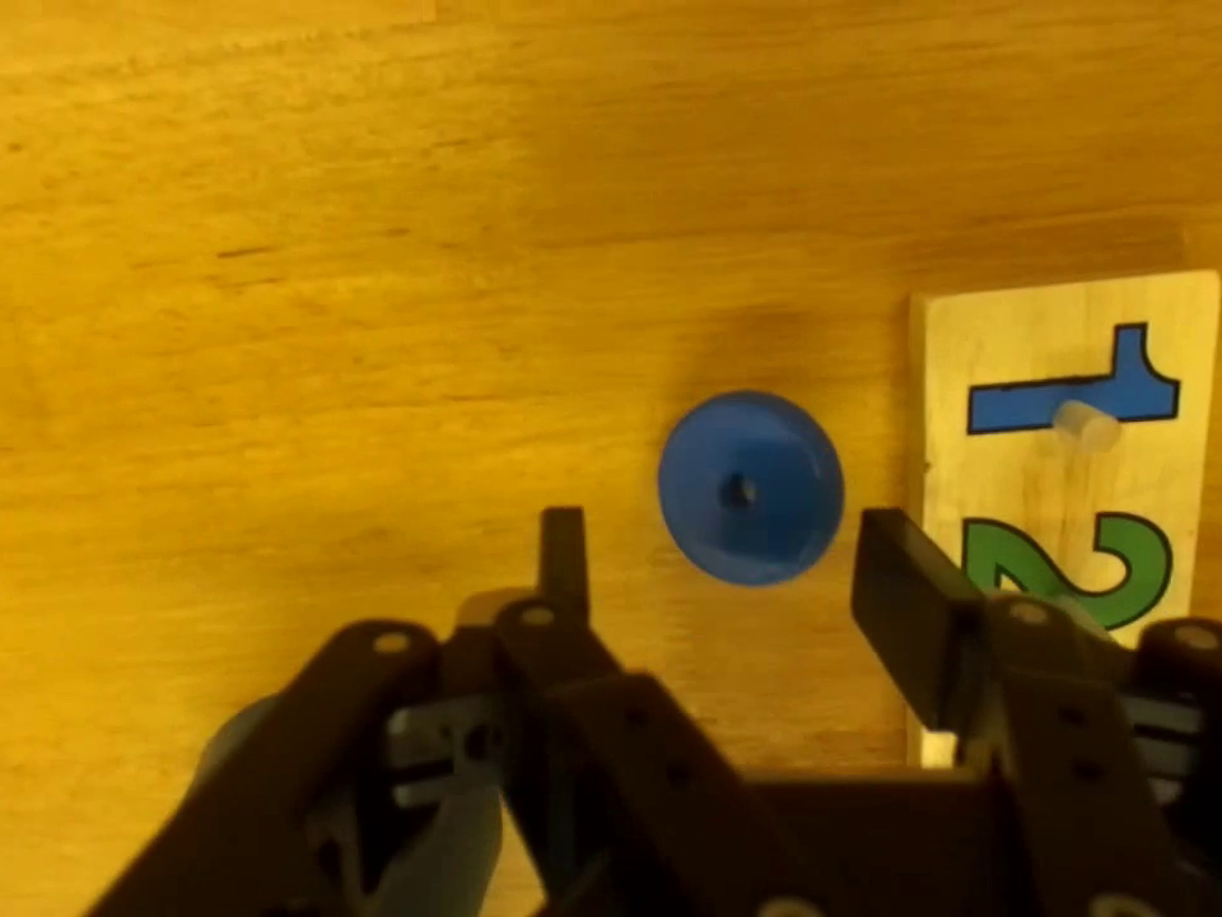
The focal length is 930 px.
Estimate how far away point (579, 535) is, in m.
0.152
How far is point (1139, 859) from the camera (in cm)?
7.4
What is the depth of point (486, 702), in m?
0.115
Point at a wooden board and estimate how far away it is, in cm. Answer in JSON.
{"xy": [1058, 513], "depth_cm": 19.4}
